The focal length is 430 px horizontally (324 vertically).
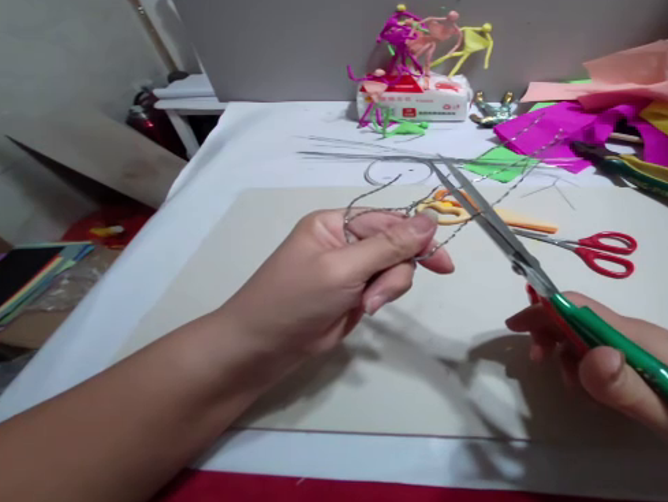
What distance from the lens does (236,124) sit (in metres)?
0.66

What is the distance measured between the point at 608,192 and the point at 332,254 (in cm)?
36.4

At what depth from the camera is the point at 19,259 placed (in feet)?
4.52

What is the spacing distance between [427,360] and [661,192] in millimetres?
311

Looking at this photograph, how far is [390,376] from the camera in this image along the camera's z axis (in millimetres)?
315

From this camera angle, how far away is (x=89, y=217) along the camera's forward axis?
1661 mm

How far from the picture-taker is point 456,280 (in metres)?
0.36

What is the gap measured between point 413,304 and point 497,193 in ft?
0.62

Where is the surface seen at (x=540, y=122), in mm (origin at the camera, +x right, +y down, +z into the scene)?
(269, -217, 493)

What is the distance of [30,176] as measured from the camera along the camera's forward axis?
56.98 inches

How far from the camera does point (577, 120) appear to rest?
482mm

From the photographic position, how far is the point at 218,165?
57.4 centimetres

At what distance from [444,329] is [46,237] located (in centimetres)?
155.5

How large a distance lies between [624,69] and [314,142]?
43.6cm

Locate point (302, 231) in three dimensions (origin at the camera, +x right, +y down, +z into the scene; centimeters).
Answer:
(-1.6, -1.4, 22.6)

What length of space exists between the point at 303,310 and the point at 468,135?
17.59 inches

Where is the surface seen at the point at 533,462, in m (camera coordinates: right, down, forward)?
(0.113, 0.153, 0.269)

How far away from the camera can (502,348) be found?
1.018ft
